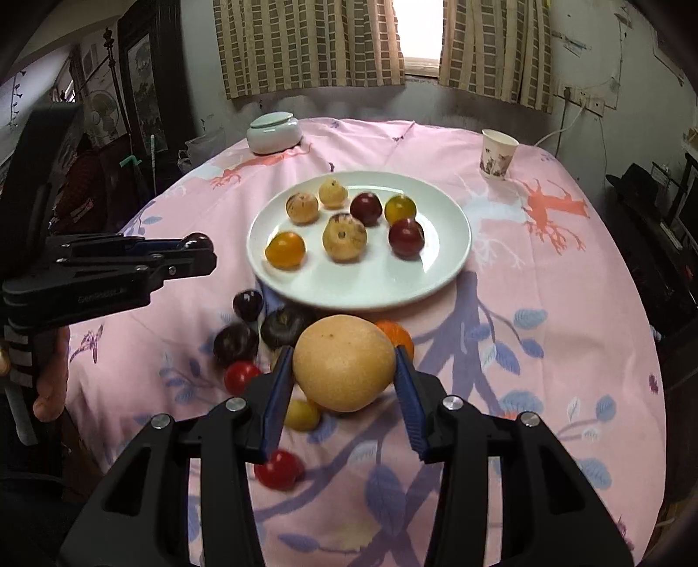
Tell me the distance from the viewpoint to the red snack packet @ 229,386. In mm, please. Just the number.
No red snack packet in view.

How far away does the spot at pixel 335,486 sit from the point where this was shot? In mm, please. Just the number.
147

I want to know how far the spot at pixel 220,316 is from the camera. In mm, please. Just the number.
257

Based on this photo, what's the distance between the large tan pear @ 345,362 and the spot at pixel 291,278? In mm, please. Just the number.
188

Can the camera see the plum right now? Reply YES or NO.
YES.

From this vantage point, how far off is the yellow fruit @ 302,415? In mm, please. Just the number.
169

